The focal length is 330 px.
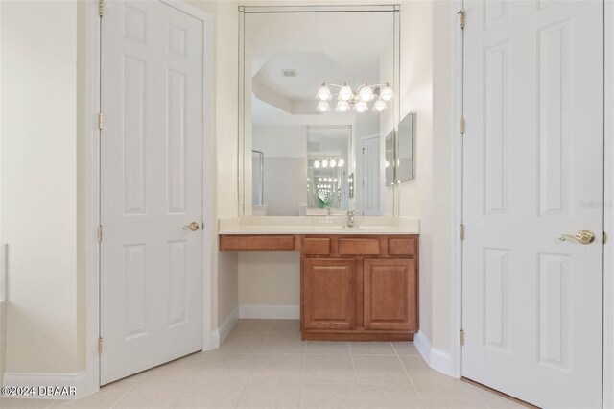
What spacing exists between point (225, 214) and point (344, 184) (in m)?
1.16

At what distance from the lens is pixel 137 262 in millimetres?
2076

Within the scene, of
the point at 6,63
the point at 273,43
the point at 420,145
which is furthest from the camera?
the point at 273,43

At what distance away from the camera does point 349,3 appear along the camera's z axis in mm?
3064

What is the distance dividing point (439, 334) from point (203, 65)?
2479mm

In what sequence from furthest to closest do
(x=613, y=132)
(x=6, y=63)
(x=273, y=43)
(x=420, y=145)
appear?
(x=273, y=43) → (x=420, y=145) → (x=6, y=63) → (x=613, y=132)

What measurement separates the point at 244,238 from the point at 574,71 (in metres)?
2.26

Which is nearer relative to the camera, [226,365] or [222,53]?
[226,365]

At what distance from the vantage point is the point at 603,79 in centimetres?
152

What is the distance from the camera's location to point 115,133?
6.50 ft

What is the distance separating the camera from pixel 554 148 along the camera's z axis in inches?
66.1

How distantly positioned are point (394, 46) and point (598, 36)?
1.77 metres

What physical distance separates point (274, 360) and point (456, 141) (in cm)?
189

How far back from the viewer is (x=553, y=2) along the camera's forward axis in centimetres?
168

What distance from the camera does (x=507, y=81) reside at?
1.84 metres

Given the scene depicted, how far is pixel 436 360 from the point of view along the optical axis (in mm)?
2152

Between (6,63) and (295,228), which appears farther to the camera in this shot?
(295,228)

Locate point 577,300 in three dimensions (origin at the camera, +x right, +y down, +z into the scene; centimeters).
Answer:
(131, 47, 160)

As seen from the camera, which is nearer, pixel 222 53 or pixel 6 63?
pixel 6 63

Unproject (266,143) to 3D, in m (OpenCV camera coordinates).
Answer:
(-0.39, -0.59, 3.18)

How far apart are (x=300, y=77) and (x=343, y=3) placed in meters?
0.77

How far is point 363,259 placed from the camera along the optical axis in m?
2.55

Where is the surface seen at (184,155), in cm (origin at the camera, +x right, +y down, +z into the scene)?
(-86, -35, 231)
